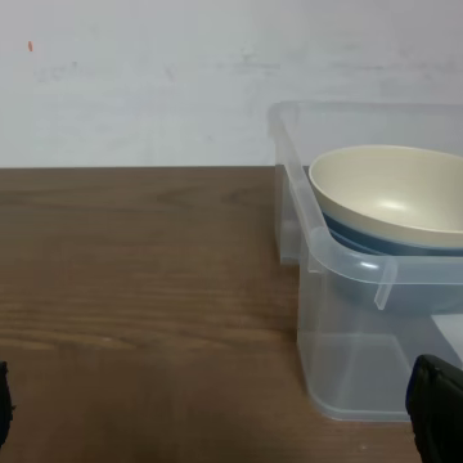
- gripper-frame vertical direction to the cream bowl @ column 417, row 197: down
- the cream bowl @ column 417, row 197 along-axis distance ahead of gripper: 11.9 in
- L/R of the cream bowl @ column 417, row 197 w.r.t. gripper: right
